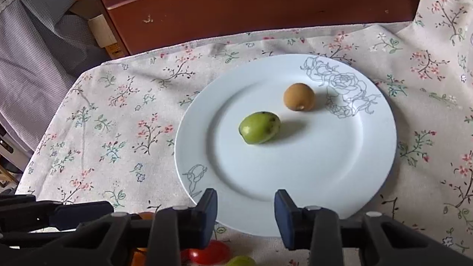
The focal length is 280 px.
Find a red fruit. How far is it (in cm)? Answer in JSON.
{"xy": [216, 252], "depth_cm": 19.1}
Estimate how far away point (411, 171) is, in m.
0.201
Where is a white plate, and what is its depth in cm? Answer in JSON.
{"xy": [331, 155], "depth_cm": 23.1}
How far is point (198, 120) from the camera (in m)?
0.282
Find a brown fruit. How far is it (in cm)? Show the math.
Position in the image: (300, 98)
Edges: (283, 97), (315, 97)
Apparent size = 315 - 283 = 32 px
Physical size ≈ 3.0 cm
Distance from the camera = focal length * physical size / apparent size = 280 * 3.0 / 32 = 26.2 cm
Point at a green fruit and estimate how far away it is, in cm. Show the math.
Position in the image: (262, 125)
Edges: (242, 136), (278, 118)
Apparent size = sqrt((278 - 242)^2 + (136 - 118)^2) = 40 px
Physical size ≈ 3.6 cm
Distance from the camera = focal length * physical size / apparent size = 280 * 3.6 / 40 = 25.2 cm
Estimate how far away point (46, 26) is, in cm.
43.7
